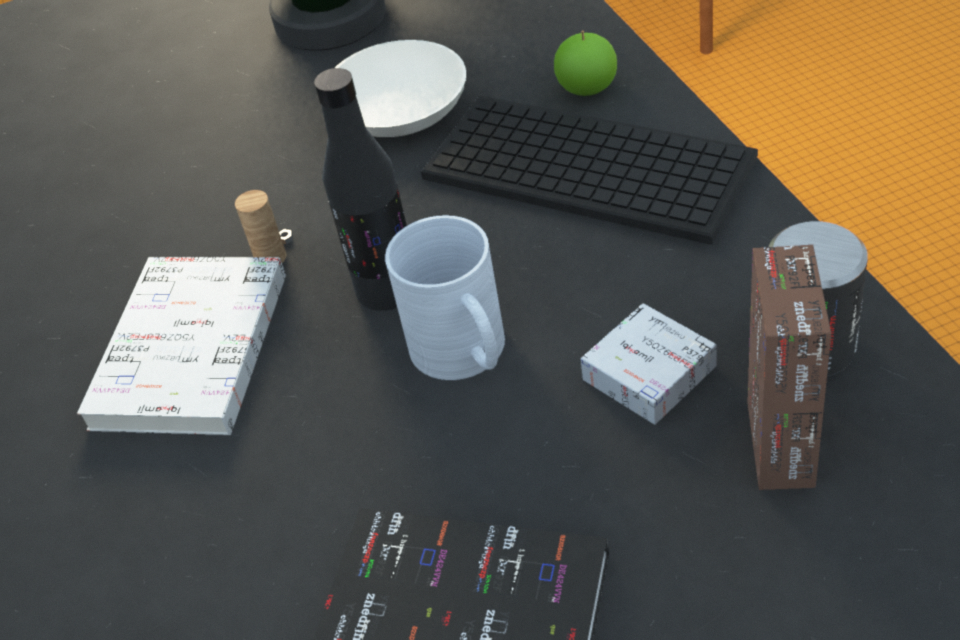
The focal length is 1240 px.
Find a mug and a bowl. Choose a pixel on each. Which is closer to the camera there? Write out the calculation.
Mug: pixel (448, 307), depth ≈ 99.1 cm
Bowl: pixel (405, 85), depth ≈ 135.2 cm
Comparison: 99.1 < 135.2
Answer: mug
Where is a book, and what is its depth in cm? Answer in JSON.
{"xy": [185, 346], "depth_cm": 109.0}
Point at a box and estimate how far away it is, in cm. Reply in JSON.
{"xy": [787, 365], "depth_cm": 83.3}
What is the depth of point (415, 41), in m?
1.346
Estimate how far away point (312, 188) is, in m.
1.257
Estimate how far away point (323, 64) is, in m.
1.409
